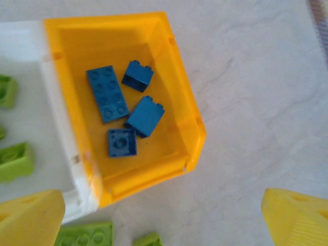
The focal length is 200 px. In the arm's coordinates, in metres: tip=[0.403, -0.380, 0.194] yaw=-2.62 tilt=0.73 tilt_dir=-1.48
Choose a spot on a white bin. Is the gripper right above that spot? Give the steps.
White bin: pixel (26, 36)
Going straight down, the gripper lands at: (119, 180)
Gap right in the picture: about -0.089 m
Gap up in the picture: about 0.124 m
Picture right, in the arm's axes = (cos(yaw), sin(yaw)) = (cos(-2.62), sin(-2.62)) = (-0.867, -0.498)
Picture up, in the arm's axes = (-sin(yaw), cos(yaw)) = (0.498, -0.867)
Move = gap right * picture right + gap up * picture up = -0.089 * (-0.867, -0.498) + 0.124 * (0.498, -0.867) = (0.139, -0.063) m
Target = tip + move = (0.403, -0.380) + (0.139, -0.063) = (0.542, -0.443) m
Distance to move = sqrt(0.139^2 + (-0.063)^2) = 0.153 m
Lined up (within 0.02 m)? 0.153 >= 0.02, so no
